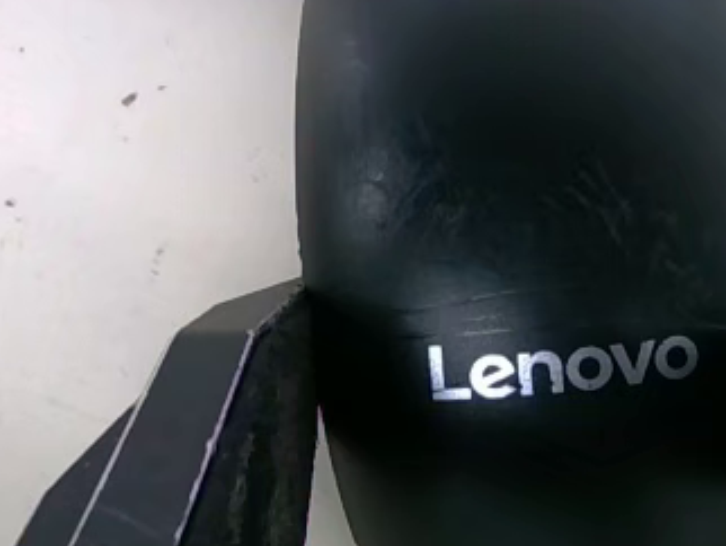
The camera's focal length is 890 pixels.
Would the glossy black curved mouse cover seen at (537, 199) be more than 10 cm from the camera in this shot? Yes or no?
No
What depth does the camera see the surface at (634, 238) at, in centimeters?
Somewhere near 8.1 cm.
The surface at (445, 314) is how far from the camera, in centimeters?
Around 8.3 cm.
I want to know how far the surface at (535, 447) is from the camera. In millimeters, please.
The surface at (535, 447) sits about 80 mm away.
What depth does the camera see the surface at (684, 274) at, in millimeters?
It's roughly 81 mm from the lens.
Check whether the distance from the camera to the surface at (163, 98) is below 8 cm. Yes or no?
No
